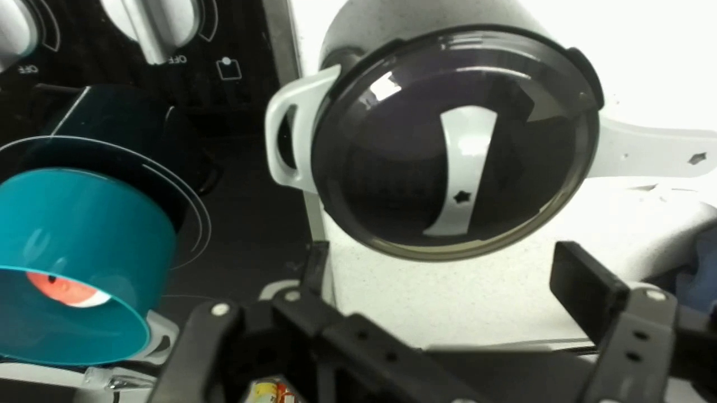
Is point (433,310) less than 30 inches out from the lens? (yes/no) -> Yes
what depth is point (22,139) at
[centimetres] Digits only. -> 24.1
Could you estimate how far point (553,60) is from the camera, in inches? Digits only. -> 5.2
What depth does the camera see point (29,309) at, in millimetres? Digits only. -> 282
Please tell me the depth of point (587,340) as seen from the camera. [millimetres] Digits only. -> 500
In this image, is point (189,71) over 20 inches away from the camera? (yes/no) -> No
